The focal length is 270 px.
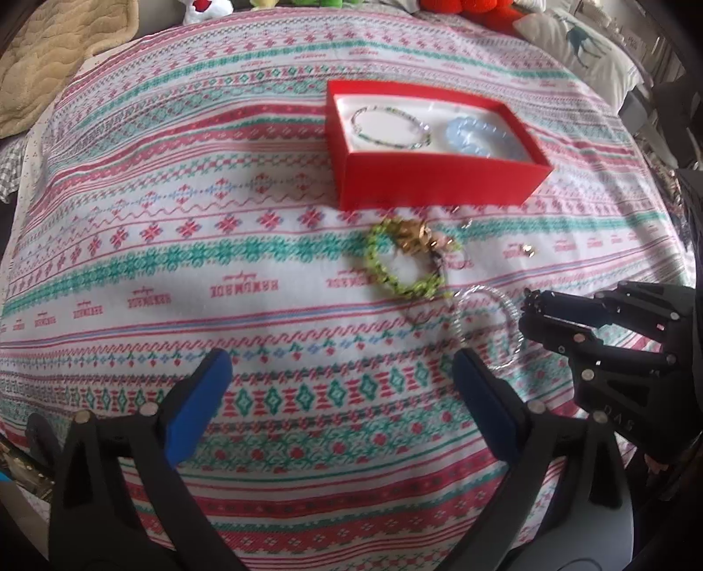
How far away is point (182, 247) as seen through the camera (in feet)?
0.503

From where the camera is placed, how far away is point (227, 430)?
0.124 meters

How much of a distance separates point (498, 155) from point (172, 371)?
28.9 centimetres

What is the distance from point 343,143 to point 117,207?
0.179 meters

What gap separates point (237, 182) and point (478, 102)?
22.9cm

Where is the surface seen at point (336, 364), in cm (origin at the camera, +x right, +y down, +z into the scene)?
(-0.2, 4.9, 14.8)

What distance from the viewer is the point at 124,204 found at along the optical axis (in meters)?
0.157

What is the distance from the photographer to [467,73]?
29.2 cm

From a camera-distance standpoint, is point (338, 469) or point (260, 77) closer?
point (338, 469)

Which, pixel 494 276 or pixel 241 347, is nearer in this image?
pixel 241 347

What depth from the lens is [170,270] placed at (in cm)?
14.5

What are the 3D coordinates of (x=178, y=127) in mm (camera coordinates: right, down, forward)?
(-160, -149, 203)

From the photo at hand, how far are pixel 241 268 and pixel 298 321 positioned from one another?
47 millimetres

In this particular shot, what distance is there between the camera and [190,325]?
0.484 ft

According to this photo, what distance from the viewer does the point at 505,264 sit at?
0.185 meters

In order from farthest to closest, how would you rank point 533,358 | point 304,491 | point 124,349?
point 533,358, point 124,349, point 304,491

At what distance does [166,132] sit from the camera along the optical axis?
0.198 meters
